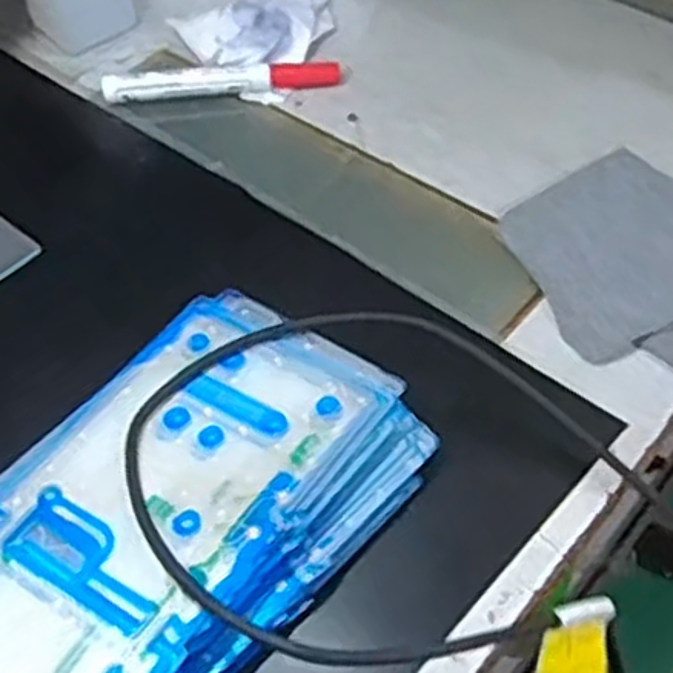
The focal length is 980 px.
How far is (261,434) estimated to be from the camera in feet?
1.298

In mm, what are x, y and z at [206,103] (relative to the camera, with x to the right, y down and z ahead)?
(-78, -139, 580)

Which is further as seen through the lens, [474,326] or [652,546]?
[652,546]

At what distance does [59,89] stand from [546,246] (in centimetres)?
32.0

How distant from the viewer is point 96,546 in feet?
1.205

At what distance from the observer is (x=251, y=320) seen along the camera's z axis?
0.438 meters

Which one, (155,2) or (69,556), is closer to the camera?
(69,556)

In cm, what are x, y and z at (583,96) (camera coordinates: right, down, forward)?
(14.5, -14.2, 57.3)

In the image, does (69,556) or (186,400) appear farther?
(186,400)

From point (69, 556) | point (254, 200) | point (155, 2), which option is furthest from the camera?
point (155, 2)

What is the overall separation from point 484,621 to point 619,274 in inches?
7.20

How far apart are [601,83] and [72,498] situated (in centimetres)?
39.0

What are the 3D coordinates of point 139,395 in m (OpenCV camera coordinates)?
(-0.083, 0.025, 0.414)

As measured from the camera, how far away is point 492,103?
1.885 ft

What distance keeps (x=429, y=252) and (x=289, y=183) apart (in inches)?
3.63

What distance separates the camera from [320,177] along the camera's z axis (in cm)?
53.4

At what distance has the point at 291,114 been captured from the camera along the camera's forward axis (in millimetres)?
573

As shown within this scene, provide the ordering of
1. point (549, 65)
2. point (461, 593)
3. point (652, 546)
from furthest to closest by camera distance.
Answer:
1. point (652, 546)
2. point (549, 65)
3. point (461, 593)

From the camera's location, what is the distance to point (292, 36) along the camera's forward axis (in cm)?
59.4

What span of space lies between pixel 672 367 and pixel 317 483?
6.73 inches

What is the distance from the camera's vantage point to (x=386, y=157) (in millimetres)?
547

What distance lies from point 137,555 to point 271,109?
1.013 ft

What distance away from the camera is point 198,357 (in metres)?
0.425
